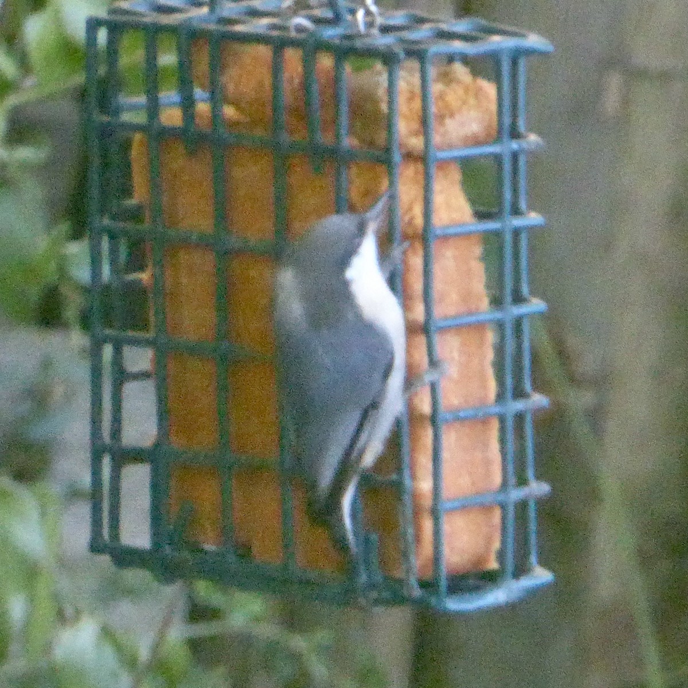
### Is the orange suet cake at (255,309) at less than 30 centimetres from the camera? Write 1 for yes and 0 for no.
0

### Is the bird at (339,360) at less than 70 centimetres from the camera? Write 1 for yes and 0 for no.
1

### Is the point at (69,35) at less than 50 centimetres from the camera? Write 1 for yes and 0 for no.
0

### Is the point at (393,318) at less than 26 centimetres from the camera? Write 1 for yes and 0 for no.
0

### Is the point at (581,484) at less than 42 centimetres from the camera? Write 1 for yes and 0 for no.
0

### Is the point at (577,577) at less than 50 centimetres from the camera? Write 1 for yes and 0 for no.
0

